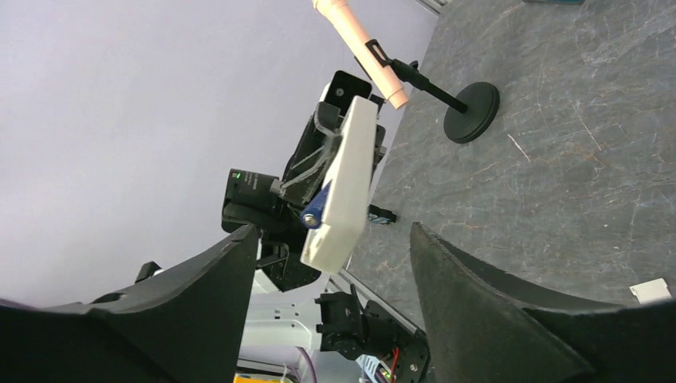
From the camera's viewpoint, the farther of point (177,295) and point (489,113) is point (489,113).
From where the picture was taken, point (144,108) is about 27.2 inches away.
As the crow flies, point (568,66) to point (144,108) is 29.2 inches.
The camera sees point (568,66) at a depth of 18.6 inches.
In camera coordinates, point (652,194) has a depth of 13.3 inches.
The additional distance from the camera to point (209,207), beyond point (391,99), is 9.5 inches.
